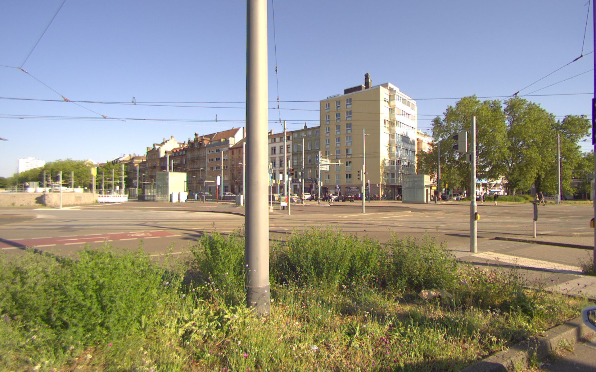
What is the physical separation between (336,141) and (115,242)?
210ft

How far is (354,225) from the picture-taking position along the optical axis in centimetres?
1348

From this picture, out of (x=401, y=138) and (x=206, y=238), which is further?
(x=401, y=138)

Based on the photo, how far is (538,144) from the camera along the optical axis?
56.5 meters

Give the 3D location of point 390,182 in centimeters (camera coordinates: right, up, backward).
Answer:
(1946, 120, -6609)

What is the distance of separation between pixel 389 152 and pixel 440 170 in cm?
1138

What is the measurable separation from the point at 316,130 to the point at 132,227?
66948 mm

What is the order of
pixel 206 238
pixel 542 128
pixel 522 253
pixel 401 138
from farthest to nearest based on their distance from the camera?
pixel 401 138 > pixel 542 128 > pixel 206 238 > pixel 522 253

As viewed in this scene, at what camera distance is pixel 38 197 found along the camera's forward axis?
31.9 m

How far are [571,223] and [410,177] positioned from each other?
33160mm

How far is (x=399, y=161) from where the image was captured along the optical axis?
223ft

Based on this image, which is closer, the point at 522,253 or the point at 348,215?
the point at 522,253

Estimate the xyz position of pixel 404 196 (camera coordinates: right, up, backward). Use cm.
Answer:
(1633, -128, -4764)

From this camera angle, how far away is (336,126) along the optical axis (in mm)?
71846

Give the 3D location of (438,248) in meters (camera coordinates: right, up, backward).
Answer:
(3.78, -1.59, -8.37)

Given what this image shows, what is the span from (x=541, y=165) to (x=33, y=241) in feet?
243

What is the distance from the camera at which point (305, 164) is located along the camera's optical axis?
76.0 m

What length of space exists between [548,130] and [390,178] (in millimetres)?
28900

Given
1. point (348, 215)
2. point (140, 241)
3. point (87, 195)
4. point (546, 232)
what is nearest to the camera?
point (140, 241)

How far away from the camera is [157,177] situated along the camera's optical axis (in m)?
44.3

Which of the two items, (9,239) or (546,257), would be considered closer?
(546,257)

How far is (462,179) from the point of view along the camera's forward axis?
70.8m

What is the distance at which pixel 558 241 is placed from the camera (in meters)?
9.09
